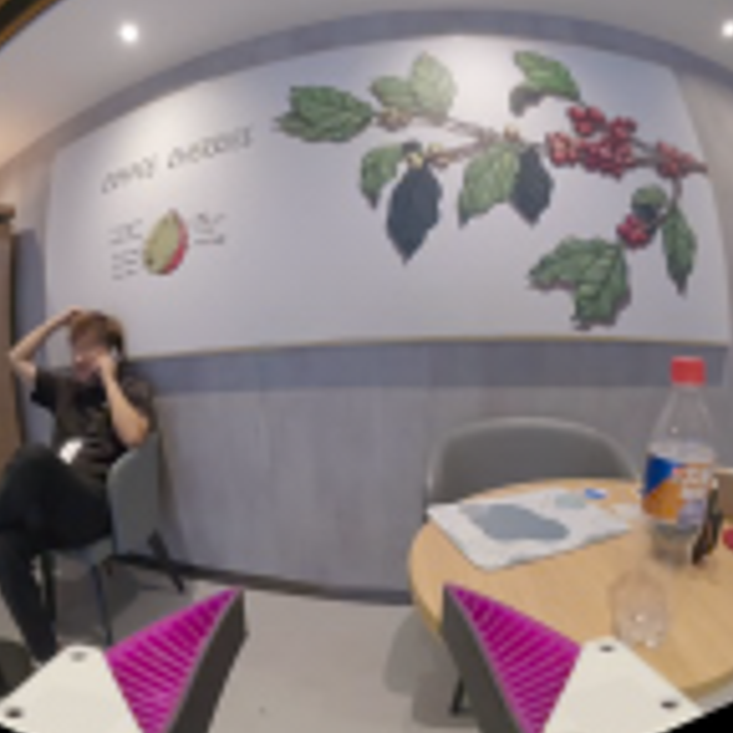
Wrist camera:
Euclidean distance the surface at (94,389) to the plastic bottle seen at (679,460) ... 1746 millimetres
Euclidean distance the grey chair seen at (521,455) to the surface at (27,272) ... 2356 millimetres
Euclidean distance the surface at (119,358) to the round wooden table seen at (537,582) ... 1683 millimetres
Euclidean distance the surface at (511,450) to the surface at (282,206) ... 1126 millimetres
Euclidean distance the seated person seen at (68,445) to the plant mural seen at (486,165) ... 1743 millimetres
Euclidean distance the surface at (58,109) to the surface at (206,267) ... 1412 millimetres
